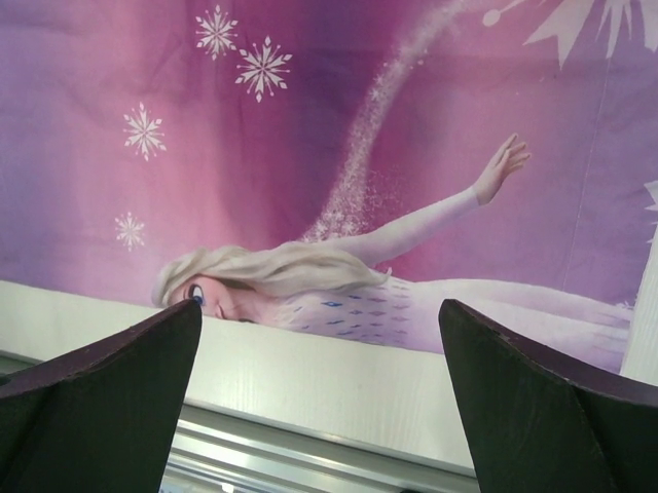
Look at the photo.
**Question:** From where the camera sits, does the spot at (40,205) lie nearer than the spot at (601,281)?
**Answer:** no

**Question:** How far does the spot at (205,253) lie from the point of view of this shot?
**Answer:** 345 millimetres

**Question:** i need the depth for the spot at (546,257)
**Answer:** 275 millimetres

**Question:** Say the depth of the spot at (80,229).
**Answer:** 373 millimetres

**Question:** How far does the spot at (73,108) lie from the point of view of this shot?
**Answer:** 335 millimetres

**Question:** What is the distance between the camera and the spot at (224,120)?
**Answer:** 302 millimetres

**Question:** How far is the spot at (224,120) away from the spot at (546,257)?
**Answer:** 251 millimetres

